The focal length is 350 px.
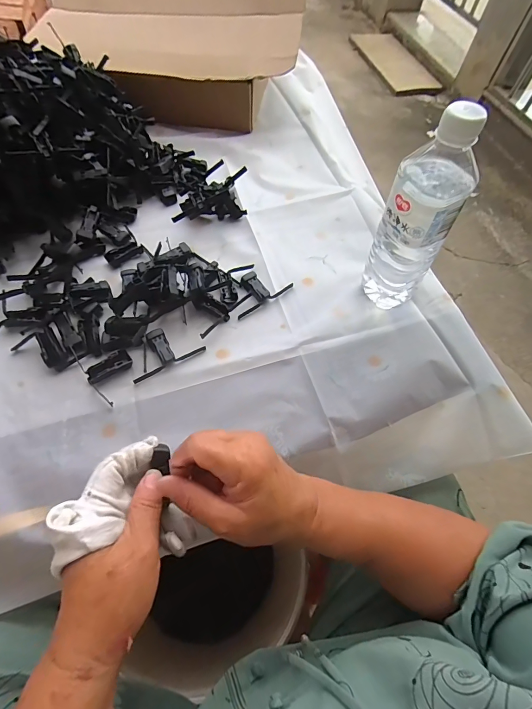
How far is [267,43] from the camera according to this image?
0.574 metres

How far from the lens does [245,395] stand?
14.62 inches

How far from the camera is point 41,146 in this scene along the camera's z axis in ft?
1.411

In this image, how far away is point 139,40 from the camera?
23.32 inches

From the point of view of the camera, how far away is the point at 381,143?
1.734 meters

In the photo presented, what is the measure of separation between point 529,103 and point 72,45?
195.3 cm

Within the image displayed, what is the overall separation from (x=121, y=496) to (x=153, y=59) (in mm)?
677

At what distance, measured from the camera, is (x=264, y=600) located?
2.353 feet

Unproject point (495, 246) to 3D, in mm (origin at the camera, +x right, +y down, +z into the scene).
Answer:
(846, -397, 1294)

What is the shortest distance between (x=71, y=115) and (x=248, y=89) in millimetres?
278

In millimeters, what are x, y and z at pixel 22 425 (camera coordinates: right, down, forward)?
(-244, 71, 352)

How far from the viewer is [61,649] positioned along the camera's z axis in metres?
0.205

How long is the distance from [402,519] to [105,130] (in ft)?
1.929

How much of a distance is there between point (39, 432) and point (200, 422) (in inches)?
6.24

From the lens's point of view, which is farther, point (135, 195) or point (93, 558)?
point (135, 195)

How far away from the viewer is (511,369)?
101.4 cm

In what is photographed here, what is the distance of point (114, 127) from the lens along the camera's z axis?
491mm

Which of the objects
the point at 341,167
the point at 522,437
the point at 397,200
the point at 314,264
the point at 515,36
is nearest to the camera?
the point at 397,200

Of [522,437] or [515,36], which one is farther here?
[515,36]

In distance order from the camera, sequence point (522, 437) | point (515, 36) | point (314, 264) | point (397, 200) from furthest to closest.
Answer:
point (515, 36) > point (314, 264) > point (522, 437) > point (397, 200)

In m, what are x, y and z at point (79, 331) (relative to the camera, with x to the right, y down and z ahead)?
(-0.209, -0.026, 0.392)

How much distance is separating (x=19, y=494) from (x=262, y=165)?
544 mm

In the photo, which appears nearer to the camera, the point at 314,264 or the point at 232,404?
the point at 232,404
